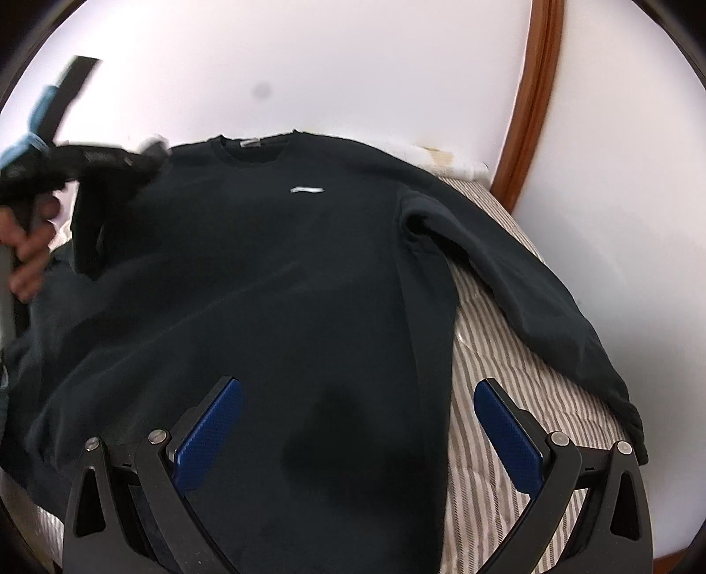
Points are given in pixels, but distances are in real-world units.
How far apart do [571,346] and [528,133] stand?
46.4 cm

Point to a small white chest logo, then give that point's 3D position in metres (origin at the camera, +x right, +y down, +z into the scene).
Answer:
(306, 190), at (-0.073, -0.154, 0.347)

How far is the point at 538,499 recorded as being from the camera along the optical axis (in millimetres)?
43

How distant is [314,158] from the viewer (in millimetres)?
407

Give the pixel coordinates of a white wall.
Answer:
(353, 66)

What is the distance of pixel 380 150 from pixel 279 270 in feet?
0.972

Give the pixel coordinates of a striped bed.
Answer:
(493, 353)

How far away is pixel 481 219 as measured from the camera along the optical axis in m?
0.314

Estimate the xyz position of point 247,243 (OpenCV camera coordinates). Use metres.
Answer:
(-0.120, -0.063, 0.269)

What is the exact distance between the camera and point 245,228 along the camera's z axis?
0.284 metres

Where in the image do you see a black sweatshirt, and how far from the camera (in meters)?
(282,283), 0.231 meters

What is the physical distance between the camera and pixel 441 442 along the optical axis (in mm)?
153

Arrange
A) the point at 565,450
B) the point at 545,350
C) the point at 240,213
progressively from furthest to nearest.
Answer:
the point at 240,213 → the point at 545,350 → the point at 565,450

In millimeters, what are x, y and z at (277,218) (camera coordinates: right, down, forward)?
(-97, -99, 300)

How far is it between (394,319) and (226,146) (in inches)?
17.14

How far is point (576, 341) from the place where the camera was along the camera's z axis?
7.48 inches

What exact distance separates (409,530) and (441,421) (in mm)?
75

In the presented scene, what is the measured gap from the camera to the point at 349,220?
305 mm

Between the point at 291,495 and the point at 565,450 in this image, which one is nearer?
the point at 565,450

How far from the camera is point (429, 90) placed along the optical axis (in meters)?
0.378

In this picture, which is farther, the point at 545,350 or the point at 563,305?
the point at 563,305
